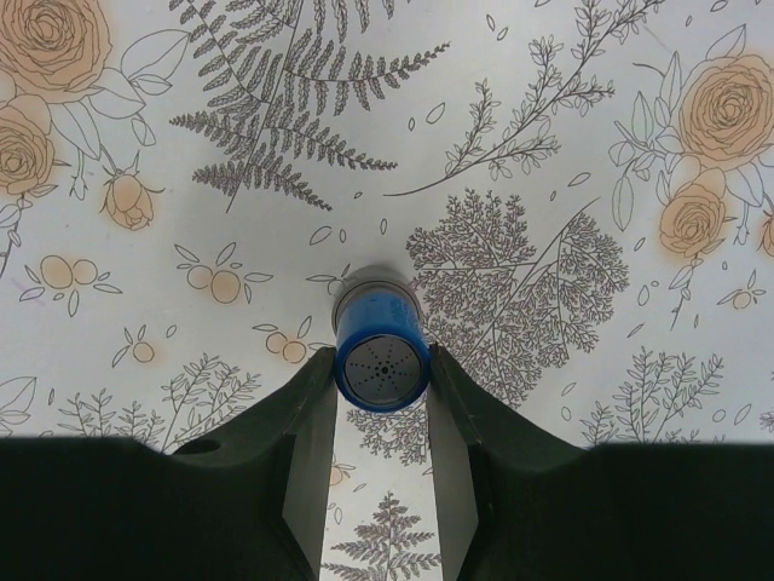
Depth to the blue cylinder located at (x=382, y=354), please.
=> Around 5 in
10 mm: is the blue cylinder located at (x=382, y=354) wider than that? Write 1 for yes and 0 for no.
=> 1
